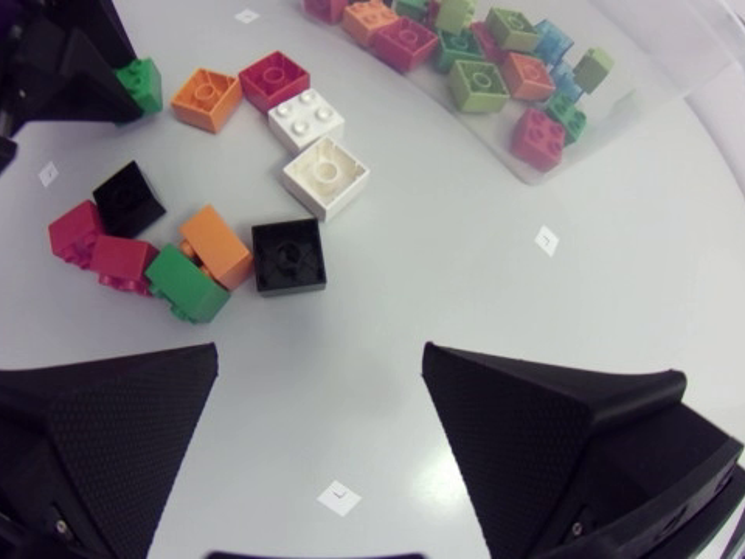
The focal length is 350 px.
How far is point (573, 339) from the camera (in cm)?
17.8
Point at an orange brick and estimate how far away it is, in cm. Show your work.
Position in the image: (211, 246)
Edge pixels: (202, 262), (234, 235)
Span in pixels = √((234 - 202)² + (262 - 235)²) = 42 px
Actual span ≈ 1.9 cm
Depth = focal length · actual span / span in pixels = 350 · 1.9 / 42 = 15.8 cm
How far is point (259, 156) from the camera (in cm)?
19.9
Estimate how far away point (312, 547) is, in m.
0.14
